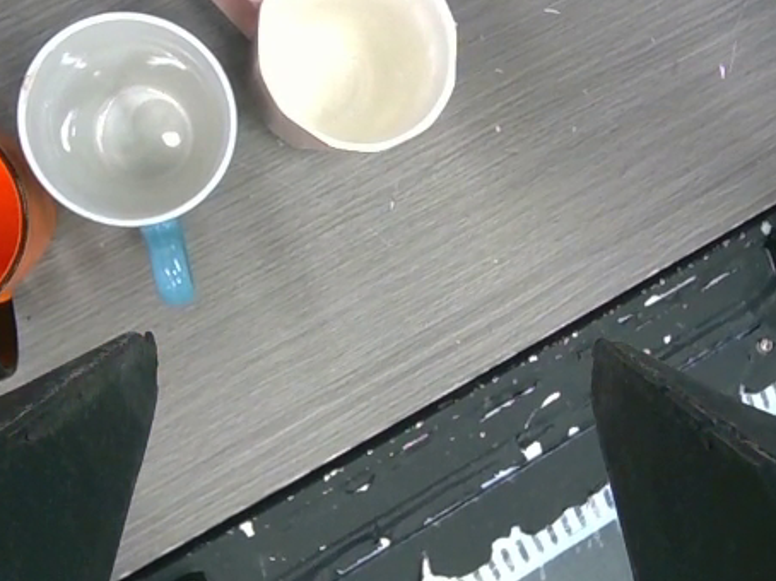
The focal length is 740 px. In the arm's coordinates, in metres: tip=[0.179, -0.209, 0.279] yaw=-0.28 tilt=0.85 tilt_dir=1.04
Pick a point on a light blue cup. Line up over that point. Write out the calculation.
Light blue cup: pixel (125, 98)
Going straight down, the gripper lands at: (246, 270)
Gap right in the image ≈ -0.060 m
Gap up in the image ≈ 0.090 m
Image right, in the arm's axes = (cos(yaw), sin(yaw)) = (cos(-0.28), sin(-0.28)) = (0.961, -0.276)
Image up, in the arm's axes = (-sin(yaw), cos(yaw)) = (0.276, 0.961)
Move = gap right × image right + gap up × image up = -0.060 × (0.961, -0.276) + 0.090 × (0.276, 0.961) = (-0.033, 0.103) m
New position = tip + move = (0.179, -0.209) + (-0.033, 0.103) = (0.146, -0.106) m
Length of the move = √((-0.033)² + 0.103²) = 0.108 m
Lined up before the move (within 0.02 m)? 0.108 ≥ 0.02, so no
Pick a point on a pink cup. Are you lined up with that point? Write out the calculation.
Pink cup: pixel (346, 21)
Going straight down, the gripper lands at: (246, 270)
Gap right in the image ≈ 0.036 m
Gap up in the image ≈ 0.114 m
Image right, in the arm's axes = (cos(yaw), sin(yaw)) = (cos(-0.28), sin(-0.28)) = (0.961, -0.276)
Image up, in the arm's axes = (-sin(yaw), cos(yaw)) = (0.276, 0.961)
Move = gap right × image right + gap up × image up = 0.036 × (0.961, -0.276) + 0.114 × (0.276, 0.961) = (0.066, 0.100) m
New position = tip + move = (0.179, -0.209) + (0.066, 0.100) = (0.245, -0.109) m
Length of the move = √(0.066² + 0.100²) = 0.120 m
Lined up (within 0.02 m)? 0.120 ≥ 0.02, so no
